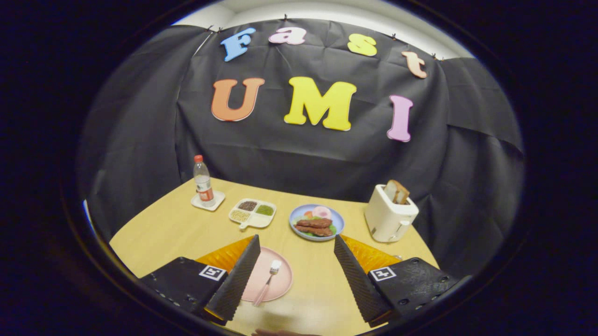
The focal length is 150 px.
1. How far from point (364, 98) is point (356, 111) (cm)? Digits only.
10.6
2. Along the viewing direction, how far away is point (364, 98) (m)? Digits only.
0.667
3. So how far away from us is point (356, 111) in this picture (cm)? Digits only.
69.8
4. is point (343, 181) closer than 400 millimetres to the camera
Nope
